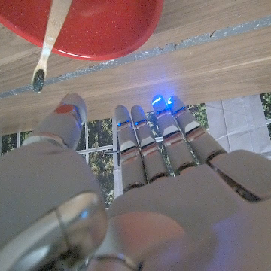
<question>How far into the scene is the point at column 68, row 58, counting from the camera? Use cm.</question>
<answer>Roughly 32.5 cm.</answer>
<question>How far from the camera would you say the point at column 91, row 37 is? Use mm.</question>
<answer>Roughly 220 mm.</answer>
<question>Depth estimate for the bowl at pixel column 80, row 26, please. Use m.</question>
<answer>Roughly 0.218 m.</answer>
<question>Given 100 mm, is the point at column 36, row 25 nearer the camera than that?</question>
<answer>No.</answer>
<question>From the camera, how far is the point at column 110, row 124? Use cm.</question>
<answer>Roughly 63.1 cm.</answer>
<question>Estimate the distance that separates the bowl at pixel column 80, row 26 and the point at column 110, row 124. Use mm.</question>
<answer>Roughly 422 mm.</answer>
